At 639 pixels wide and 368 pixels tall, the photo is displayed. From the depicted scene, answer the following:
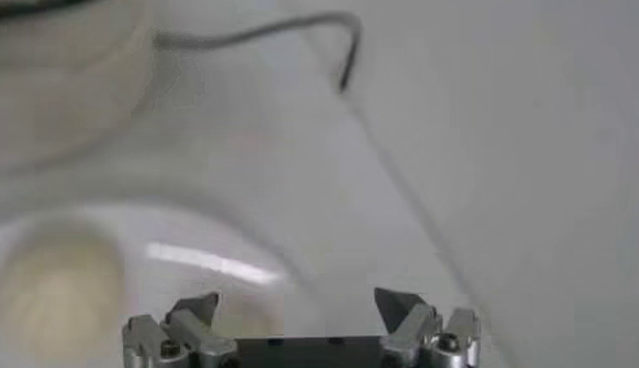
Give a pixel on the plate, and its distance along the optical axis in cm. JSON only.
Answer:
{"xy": [208, 261], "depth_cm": 33.3}

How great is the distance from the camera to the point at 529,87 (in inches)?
13.21

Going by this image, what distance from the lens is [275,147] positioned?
446 mm

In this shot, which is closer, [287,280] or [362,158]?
[287,280]

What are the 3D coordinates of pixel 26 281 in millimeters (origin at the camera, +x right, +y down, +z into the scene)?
(-205, 68, 278)

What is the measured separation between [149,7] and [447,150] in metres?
0.38

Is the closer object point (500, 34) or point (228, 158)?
point (500, 34)

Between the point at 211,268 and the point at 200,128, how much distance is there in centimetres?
15.8

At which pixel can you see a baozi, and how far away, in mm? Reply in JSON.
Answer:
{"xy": [57, 287], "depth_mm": 286}

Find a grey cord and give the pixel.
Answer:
(297, 27)

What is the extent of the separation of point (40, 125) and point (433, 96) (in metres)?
0.33

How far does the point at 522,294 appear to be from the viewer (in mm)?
375

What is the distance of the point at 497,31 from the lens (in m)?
0.35

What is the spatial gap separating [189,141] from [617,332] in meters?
0.39

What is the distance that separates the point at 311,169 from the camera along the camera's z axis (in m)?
0.45

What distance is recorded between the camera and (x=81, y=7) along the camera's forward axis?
254 millimetres

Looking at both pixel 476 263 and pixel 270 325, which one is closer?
pixel 270 325

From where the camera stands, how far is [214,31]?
520 mm

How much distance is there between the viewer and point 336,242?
15.85 inches

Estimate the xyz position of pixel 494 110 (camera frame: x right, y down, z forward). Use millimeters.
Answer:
(142, -59, 364)
